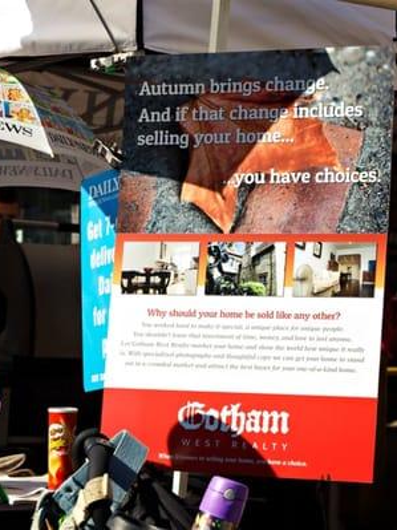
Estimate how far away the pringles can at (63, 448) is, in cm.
466.4
